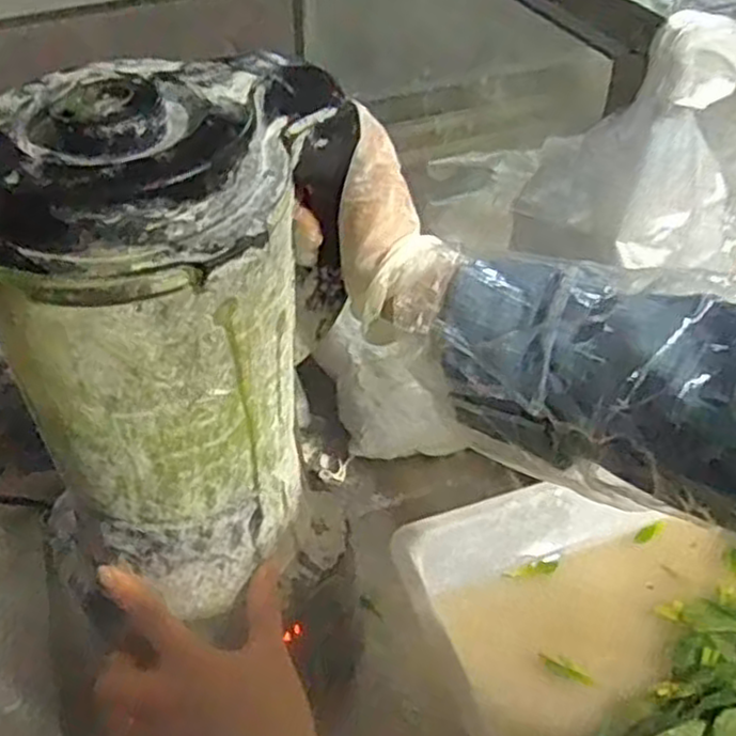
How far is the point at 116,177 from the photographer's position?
0.281m

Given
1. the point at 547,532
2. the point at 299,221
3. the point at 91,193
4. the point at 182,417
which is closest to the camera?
the point at 91,193

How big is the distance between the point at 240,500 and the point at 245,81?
0.691 feet

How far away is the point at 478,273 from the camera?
1.295 feet

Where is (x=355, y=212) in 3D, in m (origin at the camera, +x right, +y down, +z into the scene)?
(-0.008, -0.083, 0.410)

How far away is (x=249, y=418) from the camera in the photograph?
1.234 ft

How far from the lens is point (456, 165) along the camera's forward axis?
1.186 m

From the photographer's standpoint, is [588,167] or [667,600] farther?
[667,600]

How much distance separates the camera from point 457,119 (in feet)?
3.939

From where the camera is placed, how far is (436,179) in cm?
119.1

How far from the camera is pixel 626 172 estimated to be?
1.538 feet

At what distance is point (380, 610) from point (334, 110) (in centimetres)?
44.3

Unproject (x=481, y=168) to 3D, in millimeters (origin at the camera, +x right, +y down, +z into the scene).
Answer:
(165, -303, 1193)

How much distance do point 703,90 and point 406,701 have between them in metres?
0.471

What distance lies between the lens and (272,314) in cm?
35.4

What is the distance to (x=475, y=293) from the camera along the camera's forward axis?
1.285ft

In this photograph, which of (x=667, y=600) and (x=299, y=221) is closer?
(x=299, y=221)

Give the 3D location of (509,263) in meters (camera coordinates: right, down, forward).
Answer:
(0.069, -0.054, 0.401)

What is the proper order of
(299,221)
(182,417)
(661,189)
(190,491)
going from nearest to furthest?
(182,417) < (190,491) < (299,221) < (661,189)

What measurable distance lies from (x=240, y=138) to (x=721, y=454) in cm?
22.1

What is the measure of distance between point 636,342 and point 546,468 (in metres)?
0.108

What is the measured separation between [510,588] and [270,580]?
29.3 centimetres
